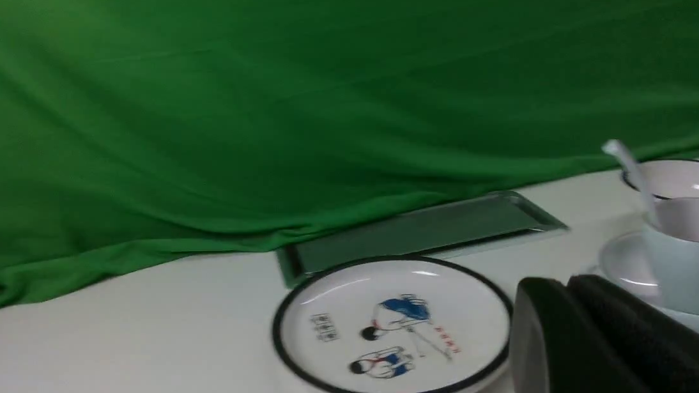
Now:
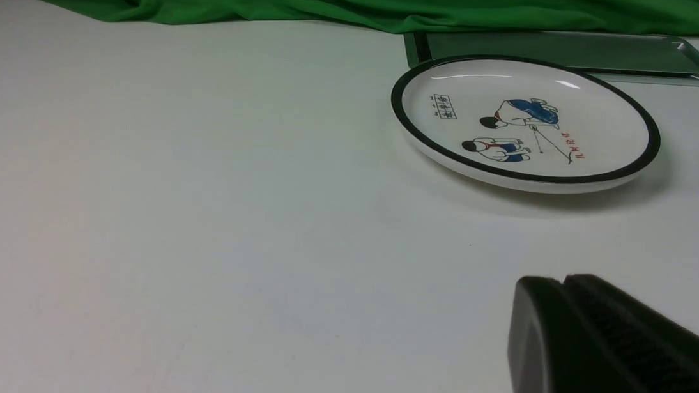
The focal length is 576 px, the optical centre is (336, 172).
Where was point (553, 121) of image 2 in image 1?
[425, 315]
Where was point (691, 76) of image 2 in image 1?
[531, 229]
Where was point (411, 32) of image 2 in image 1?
[281, 247]
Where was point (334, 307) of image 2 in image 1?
out of view
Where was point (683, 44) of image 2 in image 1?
[516, 197]
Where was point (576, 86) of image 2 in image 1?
[433, 273]
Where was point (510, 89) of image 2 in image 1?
[380, 291]
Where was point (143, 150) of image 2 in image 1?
out of view
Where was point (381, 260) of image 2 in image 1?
out of view
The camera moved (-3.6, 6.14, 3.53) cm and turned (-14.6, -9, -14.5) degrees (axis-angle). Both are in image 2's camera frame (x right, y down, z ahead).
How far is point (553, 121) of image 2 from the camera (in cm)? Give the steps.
Same point in image 1: (425, 315)
Lens distortion: small
With the camera's turn undone = (425, 315) rotated by (14.6, 9, 14.5) degrees = (495, 198)
Parallax in y = 198 - 121 = 77 px
Pixels from centre = 198 - 172 = 26 px
Depth = (focal length * move down - pixels from centre * move ahead) / parallax = (576 * 6.14 - 26 * 3.53) / 77 = (3536.64 - 91.78) / 77 = 3444.86 / 77 = 44.7 cm
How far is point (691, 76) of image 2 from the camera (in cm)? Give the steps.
Same point in image 1: (531, 229)
Lens distortion: small
With the camera's turn undone = (531, 229) rotated by (14.6, 9, 14.5) degrees = (634, 144)
Parallax in y = 144 - 76 = 68 px
Pixels from centre = 144 - 172 = -28 px
Depth = (focal length * move down - pixels from centre * move ahead) / parallax = (576 * 6.14 - (-28) * 3.53) / 68 = (3536.64 - (-98.84)) / 68 = 3635.48 / 68 = 53.5 cm
